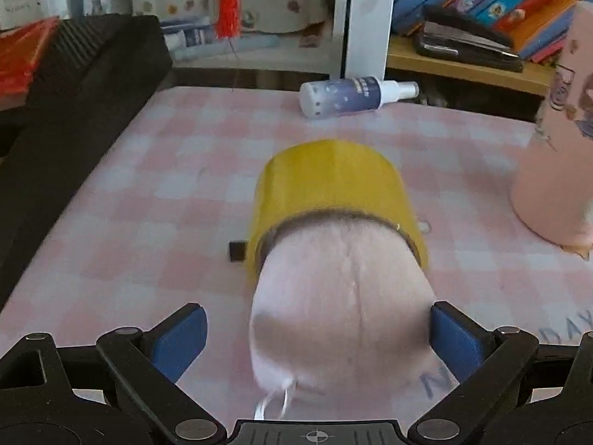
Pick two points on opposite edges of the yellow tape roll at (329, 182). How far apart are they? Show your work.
Actual size ≈ 7.1 cm
Edges: (253, 213), (409, 199)
Size in pixels = √((409 − 253)² + (213 − 199)²) = 157 px
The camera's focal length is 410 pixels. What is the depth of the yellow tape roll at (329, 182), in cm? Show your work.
Depth = focal length × actual size / size in pixels = 410 × 7.1 / 157 = 18.5 cm
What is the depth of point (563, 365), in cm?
8.0
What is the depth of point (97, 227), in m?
0.257
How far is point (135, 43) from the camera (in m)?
0.370
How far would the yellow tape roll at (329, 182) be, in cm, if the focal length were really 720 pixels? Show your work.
Depth = focal length × actual size / size in pixels = 720 × 7.1 / 157 = 32.6 cm
